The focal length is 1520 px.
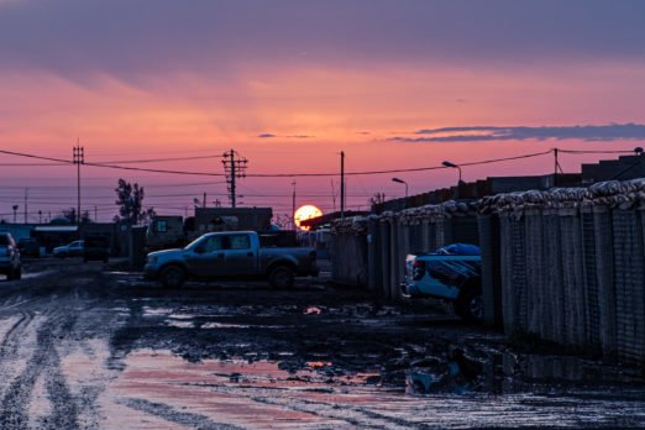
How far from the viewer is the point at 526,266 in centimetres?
2702

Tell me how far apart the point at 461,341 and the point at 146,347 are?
570 cm

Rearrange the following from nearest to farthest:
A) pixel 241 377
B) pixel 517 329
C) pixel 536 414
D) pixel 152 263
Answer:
pixel 536 414 → pixel 241 377 → pixel 517 329 → pixel 152 263

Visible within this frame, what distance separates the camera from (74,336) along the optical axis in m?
26.4

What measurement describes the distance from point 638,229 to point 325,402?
6.77 m

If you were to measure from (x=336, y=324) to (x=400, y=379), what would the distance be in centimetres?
1212

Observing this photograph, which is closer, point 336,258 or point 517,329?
point 517,329

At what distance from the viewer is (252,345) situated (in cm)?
2506

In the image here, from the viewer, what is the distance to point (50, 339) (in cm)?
2568

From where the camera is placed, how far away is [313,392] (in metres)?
17.2

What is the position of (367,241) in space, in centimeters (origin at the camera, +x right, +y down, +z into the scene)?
(151, 89, 5086)

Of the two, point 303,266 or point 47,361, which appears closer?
point 47,361

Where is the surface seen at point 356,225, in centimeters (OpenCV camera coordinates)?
(117, 36, 5248)

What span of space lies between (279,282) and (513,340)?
87.5ft

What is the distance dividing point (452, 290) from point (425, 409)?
16.8 metres

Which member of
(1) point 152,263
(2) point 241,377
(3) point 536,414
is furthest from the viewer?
(1) point 152,263

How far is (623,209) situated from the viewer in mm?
21312

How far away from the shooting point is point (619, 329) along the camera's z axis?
71.8 feet

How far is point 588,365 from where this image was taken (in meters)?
21.7

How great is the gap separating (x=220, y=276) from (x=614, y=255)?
30851 mm

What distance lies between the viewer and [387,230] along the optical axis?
4612 cm

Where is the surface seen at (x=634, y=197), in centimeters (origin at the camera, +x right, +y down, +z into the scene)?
(422, -24, 2066)

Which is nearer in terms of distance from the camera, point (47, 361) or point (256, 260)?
point (47, 361)
